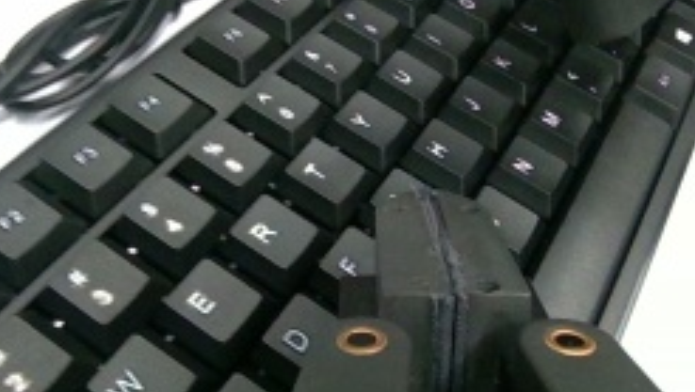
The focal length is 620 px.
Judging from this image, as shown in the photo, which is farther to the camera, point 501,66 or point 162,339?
point 501,66

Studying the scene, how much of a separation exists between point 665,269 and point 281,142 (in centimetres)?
10.5

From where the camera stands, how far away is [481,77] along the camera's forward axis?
0.162m

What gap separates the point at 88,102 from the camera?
0.143m

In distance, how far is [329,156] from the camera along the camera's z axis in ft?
0.457

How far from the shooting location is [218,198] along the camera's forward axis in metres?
0.134

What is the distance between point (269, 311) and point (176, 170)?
0.129 feet

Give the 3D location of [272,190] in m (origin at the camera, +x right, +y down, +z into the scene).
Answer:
(-0.016, -0.001, 0.137)

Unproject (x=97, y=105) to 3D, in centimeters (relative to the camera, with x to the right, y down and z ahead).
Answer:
(-5.7, -2.1, 14.2)

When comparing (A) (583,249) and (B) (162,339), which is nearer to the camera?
(B) (162,339)

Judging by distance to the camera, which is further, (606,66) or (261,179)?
(606,66)

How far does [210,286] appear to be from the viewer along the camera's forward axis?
0.392 ft

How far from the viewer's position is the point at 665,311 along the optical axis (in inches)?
5.94

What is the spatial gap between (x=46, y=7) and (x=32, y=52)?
0.033 m

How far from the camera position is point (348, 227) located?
137 mm

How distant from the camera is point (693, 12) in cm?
19.3

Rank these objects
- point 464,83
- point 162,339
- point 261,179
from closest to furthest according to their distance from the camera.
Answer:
point 162,339 < point 261,179 < point 464,83

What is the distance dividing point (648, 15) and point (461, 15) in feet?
0.162

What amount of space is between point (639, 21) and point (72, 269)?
0.148 m

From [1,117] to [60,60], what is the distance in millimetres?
21

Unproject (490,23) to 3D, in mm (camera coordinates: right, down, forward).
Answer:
(41, -49, 175)

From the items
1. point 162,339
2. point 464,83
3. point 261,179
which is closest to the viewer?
point 162,339

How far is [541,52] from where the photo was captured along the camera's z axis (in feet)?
0.558
